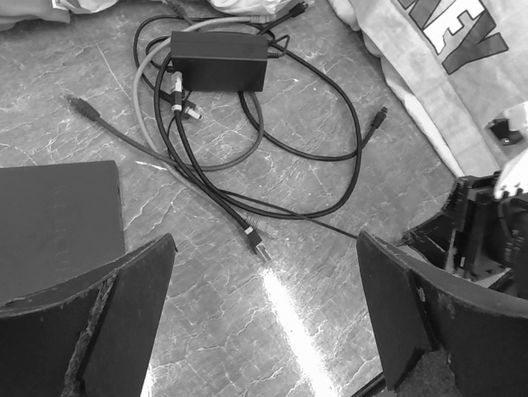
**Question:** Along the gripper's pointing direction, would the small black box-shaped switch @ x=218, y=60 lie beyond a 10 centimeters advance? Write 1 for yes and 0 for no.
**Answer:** 1

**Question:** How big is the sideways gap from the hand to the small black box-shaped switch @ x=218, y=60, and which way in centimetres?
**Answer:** left 5.2 centimeters

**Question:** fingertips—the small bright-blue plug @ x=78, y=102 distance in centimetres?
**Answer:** approx. 30.0 centimeters

